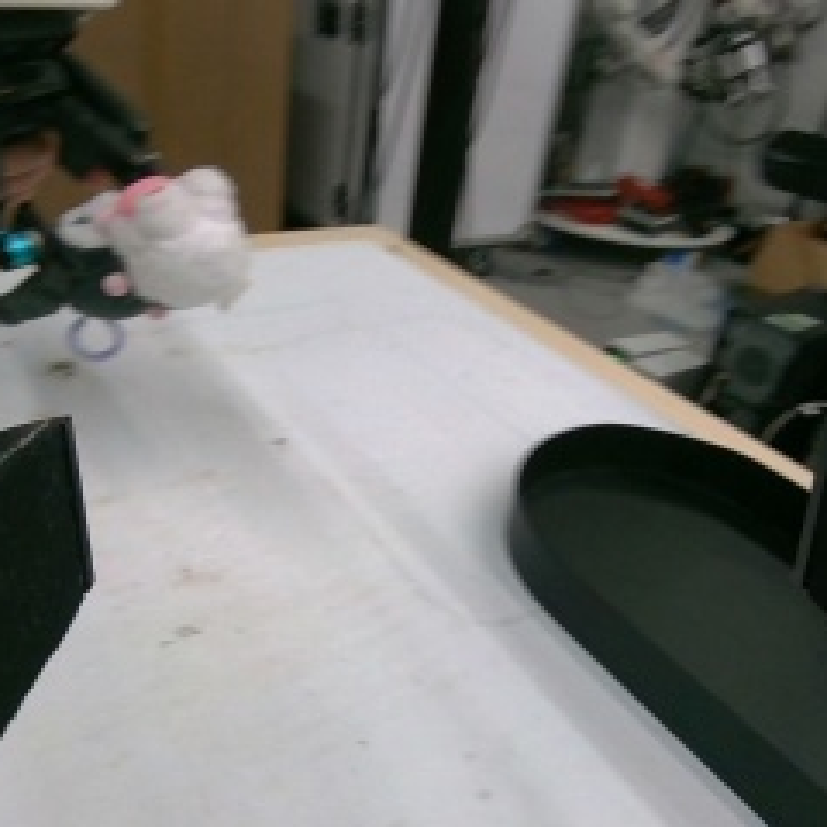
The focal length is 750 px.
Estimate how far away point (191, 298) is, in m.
0.307
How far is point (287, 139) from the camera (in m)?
2.472
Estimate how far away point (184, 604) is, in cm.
31.1
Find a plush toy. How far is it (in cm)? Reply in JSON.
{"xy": [167, 222], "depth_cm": 28.9}
